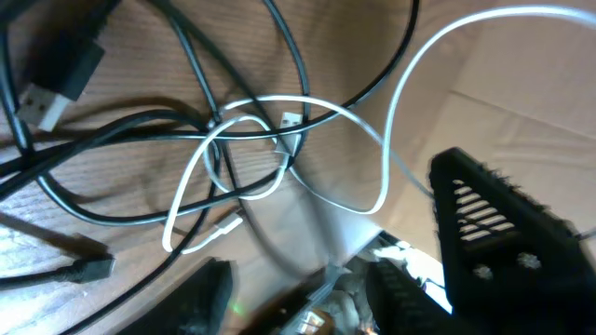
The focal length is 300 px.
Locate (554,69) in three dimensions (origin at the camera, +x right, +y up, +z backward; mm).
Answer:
(515, 200, -607)

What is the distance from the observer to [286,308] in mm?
432

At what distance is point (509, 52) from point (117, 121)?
2.515ft

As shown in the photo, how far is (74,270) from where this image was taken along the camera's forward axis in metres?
0.147

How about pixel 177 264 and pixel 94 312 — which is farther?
pixel 177 264

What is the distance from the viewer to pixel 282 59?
0.646 feet

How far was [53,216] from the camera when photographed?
12.9 cm

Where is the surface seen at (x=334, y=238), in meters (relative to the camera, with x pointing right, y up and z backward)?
(0.057, -0.118, -0.507)

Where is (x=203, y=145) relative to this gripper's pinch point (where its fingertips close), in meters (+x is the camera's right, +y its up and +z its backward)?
(-0.053, 0.046, -0.074)

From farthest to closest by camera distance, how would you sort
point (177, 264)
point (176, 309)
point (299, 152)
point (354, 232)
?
point (354, 232), point (299, 152), point (177, 264), point (176, 309)

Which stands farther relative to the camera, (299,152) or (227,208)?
(299,152)

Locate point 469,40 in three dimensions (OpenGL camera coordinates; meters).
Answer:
(0.345, 0.260, -0.612)

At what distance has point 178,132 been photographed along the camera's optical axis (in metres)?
0.157

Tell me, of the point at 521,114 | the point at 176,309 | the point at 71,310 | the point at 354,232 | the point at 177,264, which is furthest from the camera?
the point at 521,114

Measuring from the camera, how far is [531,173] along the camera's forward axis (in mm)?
663

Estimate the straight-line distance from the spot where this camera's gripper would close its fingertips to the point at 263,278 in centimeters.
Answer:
27.2

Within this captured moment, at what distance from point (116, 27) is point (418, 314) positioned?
0.137 metres

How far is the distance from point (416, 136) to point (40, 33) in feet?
2.067

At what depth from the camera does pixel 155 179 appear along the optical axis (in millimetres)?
163

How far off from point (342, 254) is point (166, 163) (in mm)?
504

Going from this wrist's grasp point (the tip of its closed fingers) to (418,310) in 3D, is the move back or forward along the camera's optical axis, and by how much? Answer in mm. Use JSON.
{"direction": "back", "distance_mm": 31}

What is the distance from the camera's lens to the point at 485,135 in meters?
0.694

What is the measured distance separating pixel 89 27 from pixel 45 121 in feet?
0.120

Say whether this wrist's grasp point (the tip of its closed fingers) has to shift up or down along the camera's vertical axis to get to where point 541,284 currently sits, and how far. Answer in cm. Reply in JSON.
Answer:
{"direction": "down", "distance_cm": 1.9}

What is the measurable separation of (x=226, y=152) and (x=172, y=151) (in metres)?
0.040

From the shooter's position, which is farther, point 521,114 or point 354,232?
point 521,114

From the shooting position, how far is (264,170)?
0.801 feet
